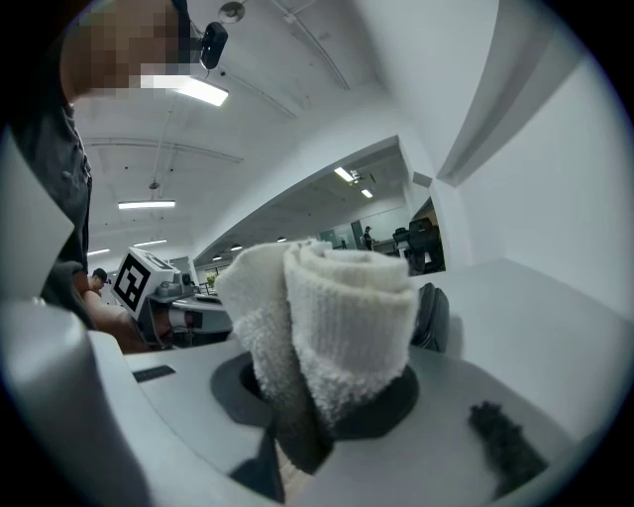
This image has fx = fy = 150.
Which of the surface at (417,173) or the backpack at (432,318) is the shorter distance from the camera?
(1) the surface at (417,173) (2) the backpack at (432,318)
(2)

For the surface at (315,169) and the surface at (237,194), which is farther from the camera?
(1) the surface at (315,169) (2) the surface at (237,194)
(2)

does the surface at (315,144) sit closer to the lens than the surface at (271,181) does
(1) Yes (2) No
(1)

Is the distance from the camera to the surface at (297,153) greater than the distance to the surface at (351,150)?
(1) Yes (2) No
(1)

